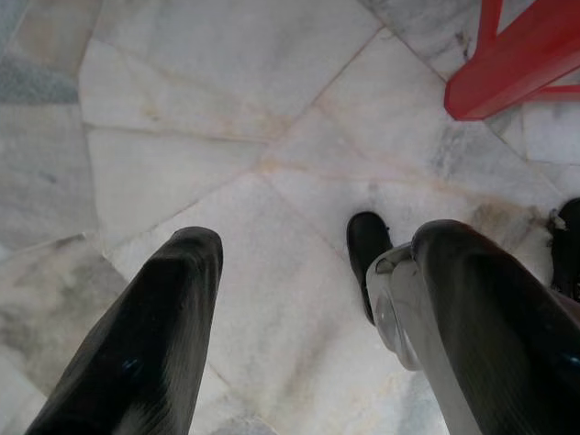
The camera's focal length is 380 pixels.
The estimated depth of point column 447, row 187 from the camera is 608 millimeters.
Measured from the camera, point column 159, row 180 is 659 millimeters away.
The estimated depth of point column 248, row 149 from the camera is 635 millimeters.
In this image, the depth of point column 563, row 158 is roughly 583 millimeters.
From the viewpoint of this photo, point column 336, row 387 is 643 millimeters away.
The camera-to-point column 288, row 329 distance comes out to 647 millimeters.
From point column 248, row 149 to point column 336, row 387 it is 438 millimeters.
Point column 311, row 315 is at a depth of 640 millimeters.
